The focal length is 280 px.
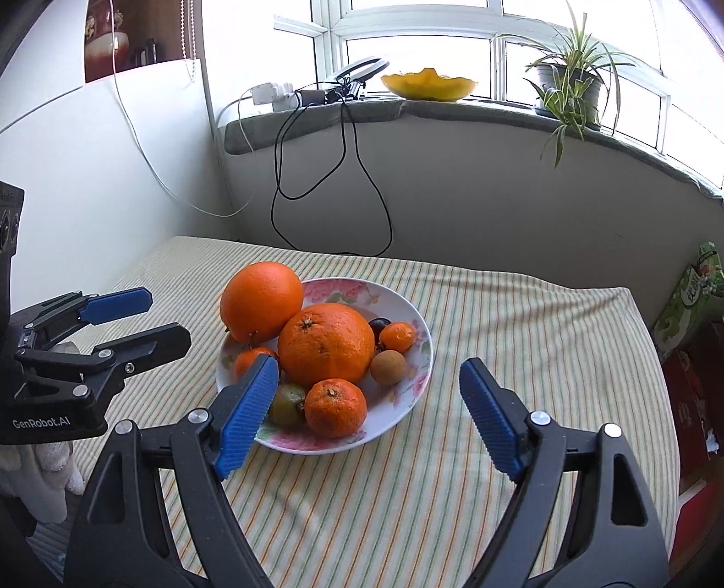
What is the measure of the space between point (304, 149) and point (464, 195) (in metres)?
0.313

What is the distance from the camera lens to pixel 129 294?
14.7 centimetres

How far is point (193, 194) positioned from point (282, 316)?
522 millimetres

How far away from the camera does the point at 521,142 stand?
358 millimetres

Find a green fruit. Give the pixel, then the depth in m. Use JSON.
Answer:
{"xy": [286, 402], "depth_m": 0.170}

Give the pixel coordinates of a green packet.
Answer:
[689, 299]

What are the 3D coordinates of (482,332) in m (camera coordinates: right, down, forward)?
(0.113, 0.037, 0.249)

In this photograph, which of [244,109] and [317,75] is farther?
[317,75]

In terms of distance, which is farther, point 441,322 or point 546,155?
point 546,155

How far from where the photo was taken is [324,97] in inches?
20.22

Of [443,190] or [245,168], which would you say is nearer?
[443,190]

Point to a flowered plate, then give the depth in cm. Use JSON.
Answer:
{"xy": [401, 409], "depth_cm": 17.1}

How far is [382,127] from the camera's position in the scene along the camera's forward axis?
1.391ft

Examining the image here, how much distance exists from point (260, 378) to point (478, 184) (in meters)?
0.467

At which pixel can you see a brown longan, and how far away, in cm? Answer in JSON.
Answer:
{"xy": [387, 367], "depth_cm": 19.0}

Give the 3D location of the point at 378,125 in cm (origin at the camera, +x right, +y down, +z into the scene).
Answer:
(2.8, -28.9, 42.3)

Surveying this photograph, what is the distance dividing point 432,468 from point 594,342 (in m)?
0.204

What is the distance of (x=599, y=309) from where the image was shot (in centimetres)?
24.0

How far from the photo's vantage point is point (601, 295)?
249 mm

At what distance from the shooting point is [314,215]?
0.582 metres

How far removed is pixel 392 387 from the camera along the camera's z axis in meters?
0.196
